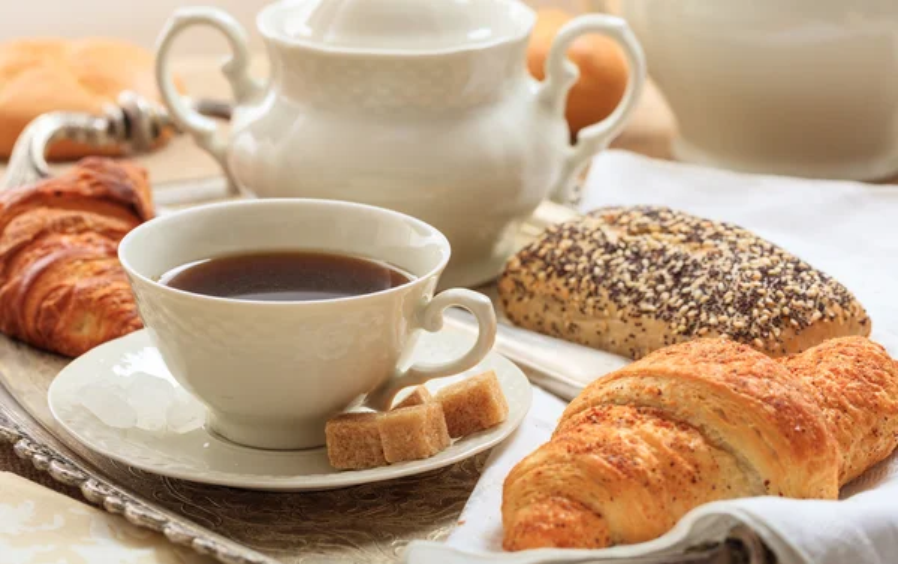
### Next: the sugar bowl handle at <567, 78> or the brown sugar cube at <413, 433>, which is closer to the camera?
The brown sugar cube.

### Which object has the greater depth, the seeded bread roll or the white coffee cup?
The seeded bread roll.

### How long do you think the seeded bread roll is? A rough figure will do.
5 inches.

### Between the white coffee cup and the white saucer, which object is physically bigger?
The white saucer.

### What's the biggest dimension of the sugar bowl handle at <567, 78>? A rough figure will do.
3 inches.

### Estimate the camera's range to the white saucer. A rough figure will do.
23 inches.

